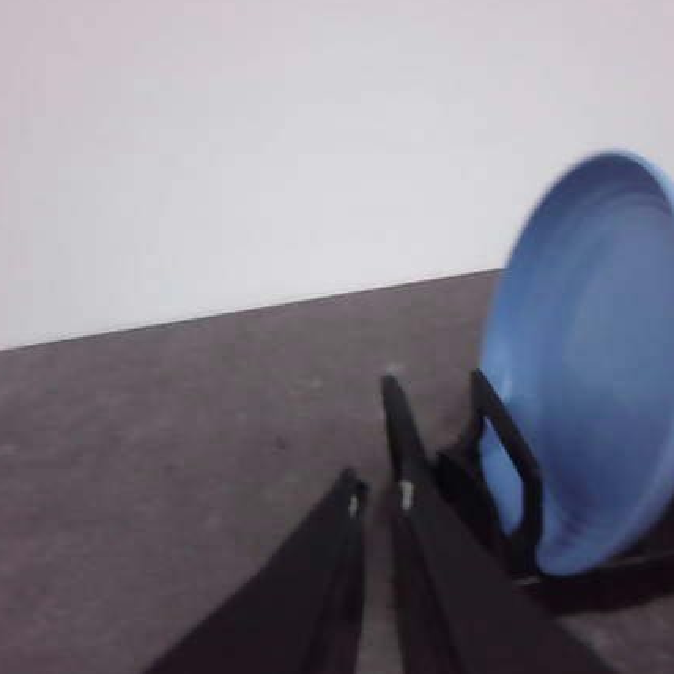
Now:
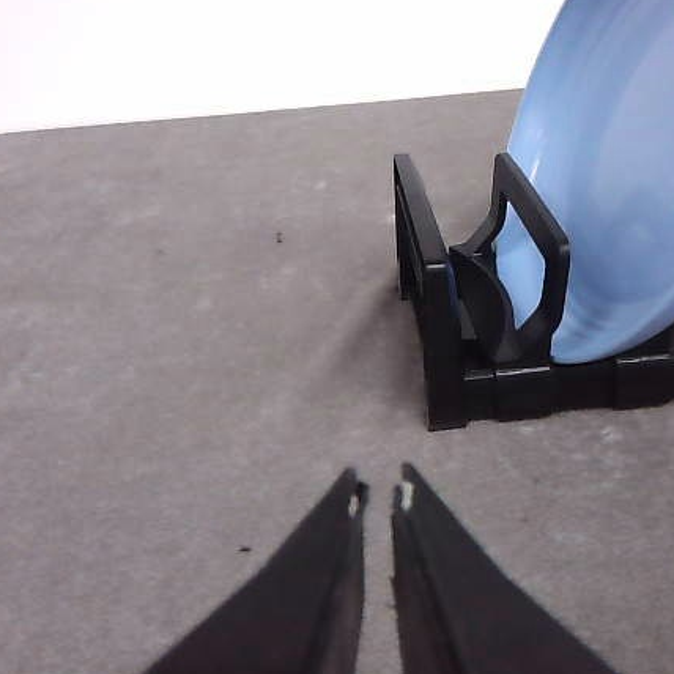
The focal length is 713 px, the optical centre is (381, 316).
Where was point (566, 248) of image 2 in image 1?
[537, 471]
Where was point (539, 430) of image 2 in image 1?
hidden
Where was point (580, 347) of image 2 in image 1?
[564, 555]
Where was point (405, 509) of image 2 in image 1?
on the gripper
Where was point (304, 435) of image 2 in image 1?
hidden
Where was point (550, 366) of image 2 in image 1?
[538, 576]
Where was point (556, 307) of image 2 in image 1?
[537, 525]
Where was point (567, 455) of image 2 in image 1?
hidden
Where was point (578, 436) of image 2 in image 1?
hidden
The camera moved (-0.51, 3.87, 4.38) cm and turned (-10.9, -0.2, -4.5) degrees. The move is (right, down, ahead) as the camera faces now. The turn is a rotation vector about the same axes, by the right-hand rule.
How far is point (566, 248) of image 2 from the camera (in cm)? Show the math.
Same point in image 1: (537, 471)
Lens distortion: small
With the camera's turn undone = (537, 471) rotated by (10.9, 0.2, 4.5) degrees = (529, 345)
Parallax in y = 345 - 248 = 97 px
Pixels from centre = 345 - 316 = 29 px
Depth = (focal length * move down - pixels from centre * move ahead) / parallax = (713 * 3.87 - 29 * 4.38) / 97 = (2759.31 - 127.02) / 97 = 2632.29 / 97 = 27.1 cm
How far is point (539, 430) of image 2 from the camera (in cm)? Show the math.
Same point in image 1: hidden, so can't triangulate
Depth ~ 29.6 cm
